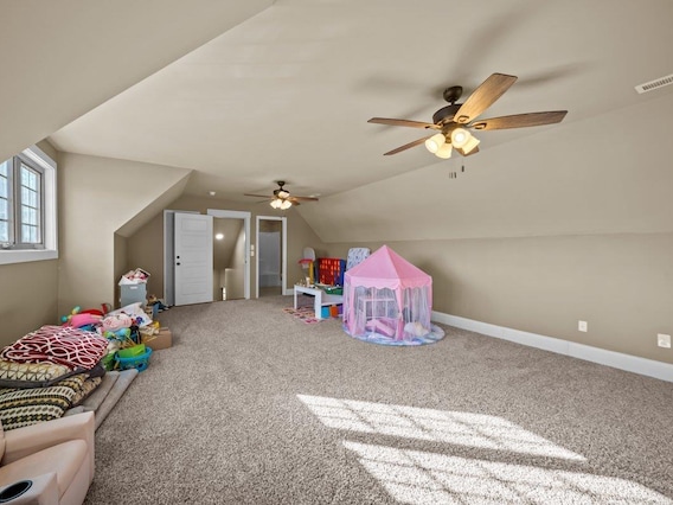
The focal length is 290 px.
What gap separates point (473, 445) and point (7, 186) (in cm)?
433

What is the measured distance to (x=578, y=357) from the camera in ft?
11.8

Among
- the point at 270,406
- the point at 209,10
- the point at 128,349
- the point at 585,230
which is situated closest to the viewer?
the point at 209,10

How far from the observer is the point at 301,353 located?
349 cm

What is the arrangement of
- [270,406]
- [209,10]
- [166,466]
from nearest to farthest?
1. [209,10]
2. [166,466]
3. [270,406]

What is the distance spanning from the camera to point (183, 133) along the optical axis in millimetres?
2921

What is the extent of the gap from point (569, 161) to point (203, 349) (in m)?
4.62

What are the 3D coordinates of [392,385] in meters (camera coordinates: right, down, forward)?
(0.52, 1.25, 2.78)

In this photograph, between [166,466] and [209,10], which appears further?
[166,466]

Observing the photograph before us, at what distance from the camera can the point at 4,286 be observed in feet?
7.47

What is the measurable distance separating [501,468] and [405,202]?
3993 mm

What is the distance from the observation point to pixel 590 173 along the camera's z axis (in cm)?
315

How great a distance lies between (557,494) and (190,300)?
20.8 ft

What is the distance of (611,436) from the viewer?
2110mm

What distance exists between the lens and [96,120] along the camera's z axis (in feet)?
8.49

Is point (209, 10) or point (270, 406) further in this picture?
point (270, 406)

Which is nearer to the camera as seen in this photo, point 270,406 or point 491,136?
point 270,406

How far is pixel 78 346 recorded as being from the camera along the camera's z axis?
2251 millimetres

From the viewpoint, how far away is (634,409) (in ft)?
8.14

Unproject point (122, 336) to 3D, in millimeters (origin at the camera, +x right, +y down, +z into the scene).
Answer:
(-2359, 917, 3065)

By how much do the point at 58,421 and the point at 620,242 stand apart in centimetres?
501

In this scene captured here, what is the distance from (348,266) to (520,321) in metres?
3.33

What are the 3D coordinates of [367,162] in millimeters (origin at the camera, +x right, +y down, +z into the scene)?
(417, -1239, 4068)
